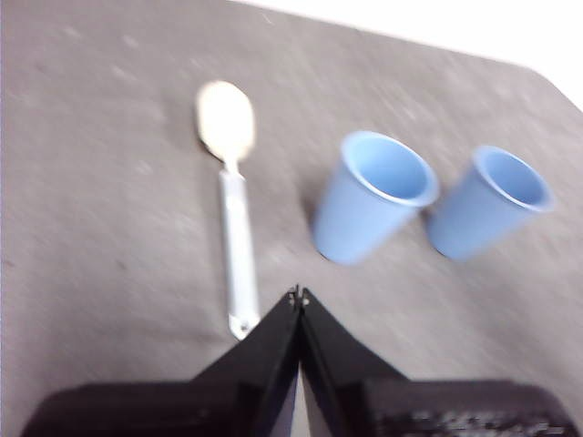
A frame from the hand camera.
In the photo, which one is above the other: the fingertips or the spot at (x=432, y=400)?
The fingertips.
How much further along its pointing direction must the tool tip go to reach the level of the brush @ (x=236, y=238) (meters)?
0.213 meters.
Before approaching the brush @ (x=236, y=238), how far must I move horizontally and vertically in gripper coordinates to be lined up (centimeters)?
Left: 5.3 centimeters and down: 6.8 centimeters.
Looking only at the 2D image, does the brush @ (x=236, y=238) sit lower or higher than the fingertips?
Higher.
